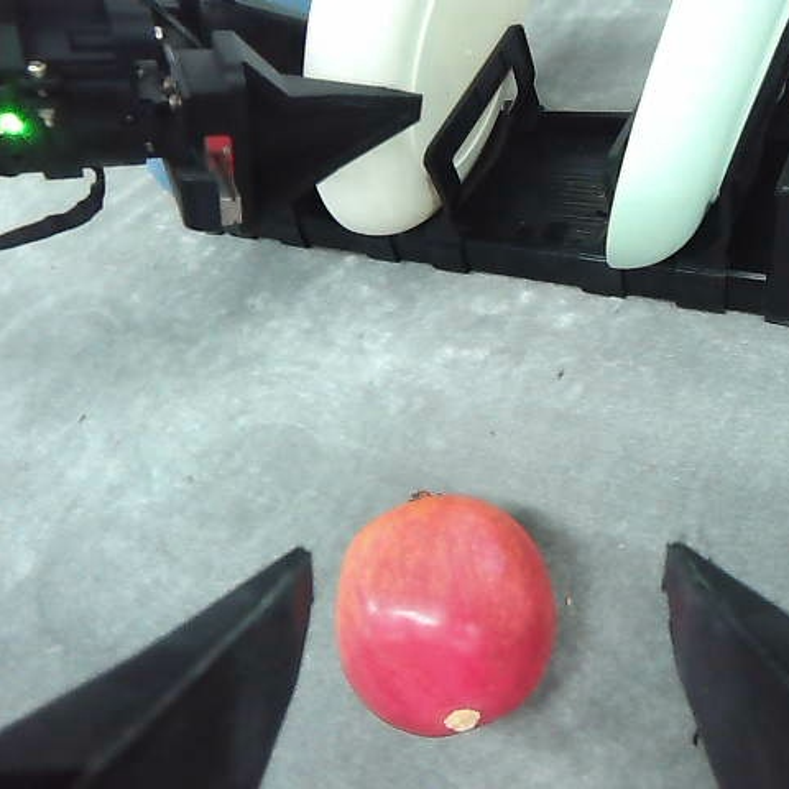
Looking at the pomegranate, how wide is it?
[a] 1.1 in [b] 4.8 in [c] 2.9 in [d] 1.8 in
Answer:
[c] 2.9 in
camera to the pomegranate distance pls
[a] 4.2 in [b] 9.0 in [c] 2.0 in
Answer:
[b] 9.0 in
